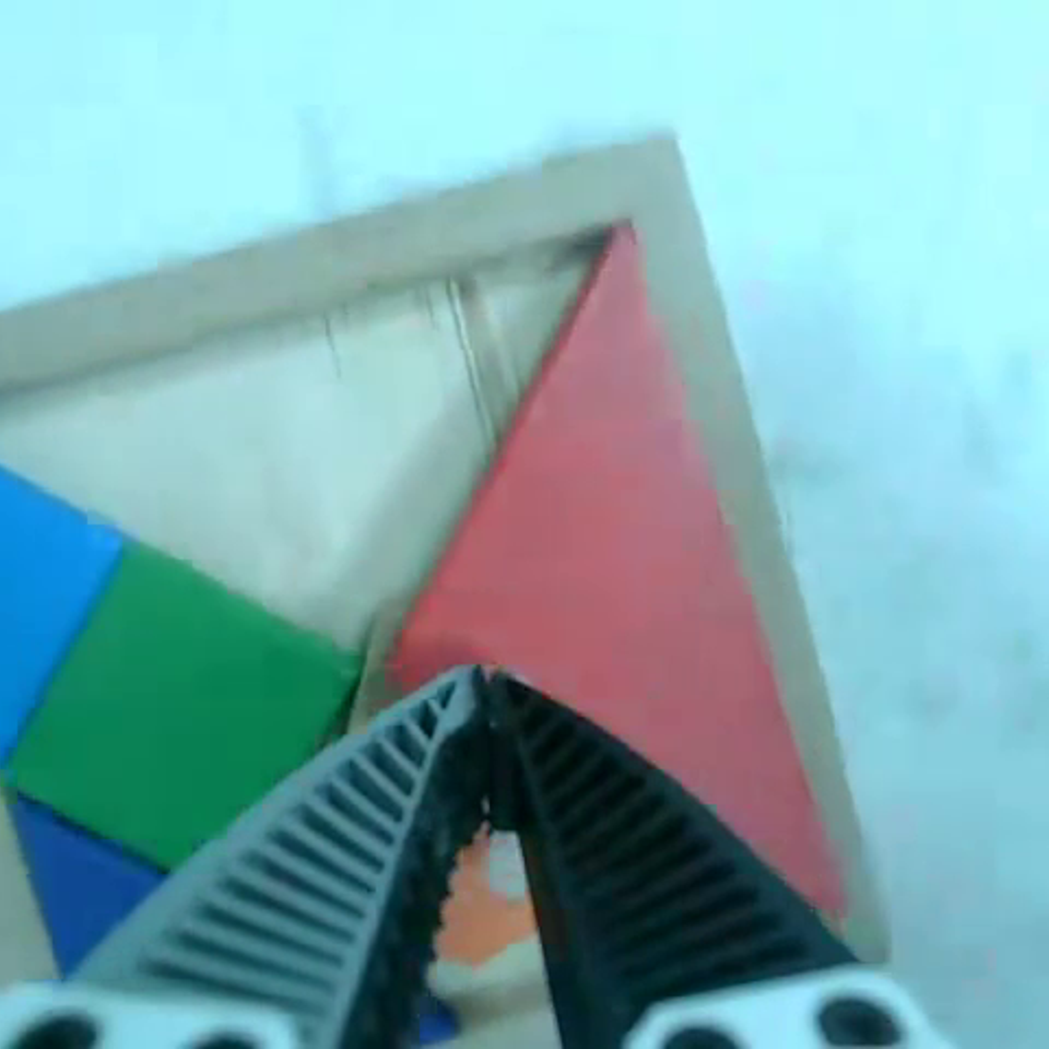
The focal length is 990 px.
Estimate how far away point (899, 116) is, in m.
0.134
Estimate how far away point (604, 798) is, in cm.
10.5
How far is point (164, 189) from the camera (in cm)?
13.2
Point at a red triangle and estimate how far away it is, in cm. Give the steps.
Pixel: (588, 578)
Edge pixels: (399, 678), (738, 569)
Apparent size = √((738 − 399)² + (678 − 569)²) = 356 px
Physical size ≈ 4.9 cm
Depth = focal length × physical size ÷ apparent size = 990 × 4.9 ÷ 356 = 13.6 cm
